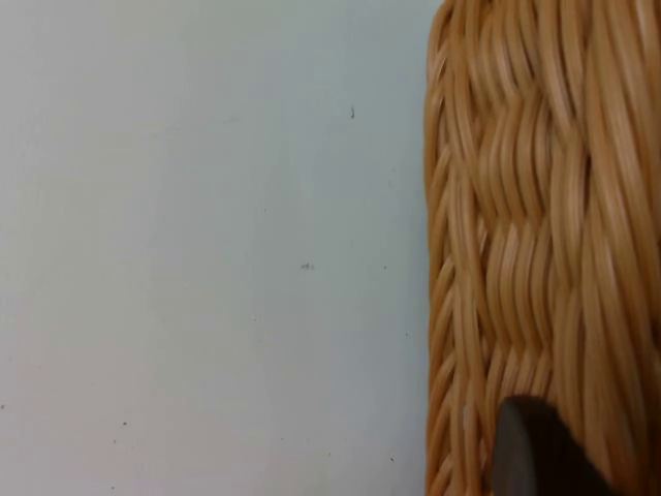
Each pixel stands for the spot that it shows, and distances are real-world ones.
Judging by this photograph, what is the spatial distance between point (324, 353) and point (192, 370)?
60mm

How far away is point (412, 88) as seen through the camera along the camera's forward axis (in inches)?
12.25

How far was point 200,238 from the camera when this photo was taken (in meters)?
0.250

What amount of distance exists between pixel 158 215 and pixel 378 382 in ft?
0.406

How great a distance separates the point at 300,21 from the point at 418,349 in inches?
6.31

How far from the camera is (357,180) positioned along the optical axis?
0.292 metres

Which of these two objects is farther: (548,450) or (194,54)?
(194,54)

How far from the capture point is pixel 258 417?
259 mm

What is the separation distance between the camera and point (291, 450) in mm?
265

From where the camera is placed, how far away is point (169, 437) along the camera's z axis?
239 mm

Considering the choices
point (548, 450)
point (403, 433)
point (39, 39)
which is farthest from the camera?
point (403, 433)

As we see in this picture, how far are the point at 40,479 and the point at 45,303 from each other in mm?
59

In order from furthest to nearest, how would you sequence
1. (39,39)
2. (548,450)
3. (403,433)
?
(403,433)
(39,39)
(548,450)

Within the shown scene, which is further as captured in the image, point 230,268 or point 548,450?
point 230,268

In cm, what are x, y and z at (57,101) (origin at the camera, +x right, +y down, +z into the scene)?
(-9.7, -5.5, 22.4)

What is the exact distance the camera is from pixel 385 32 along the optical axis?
0.301m

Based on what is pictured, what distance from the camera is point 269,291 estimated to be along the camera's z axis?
0.265 m

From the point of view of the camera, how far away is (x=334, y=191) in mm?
285

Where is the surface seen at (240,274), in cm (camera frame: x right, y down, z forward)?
(-3.8, 0.6, 25.8)

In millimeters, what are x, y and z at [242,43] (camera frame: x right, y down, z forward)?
(-38, -89, 264)

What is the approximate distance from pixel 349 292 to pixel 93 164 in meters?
0.120

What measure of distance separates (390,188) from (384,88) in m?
0.047
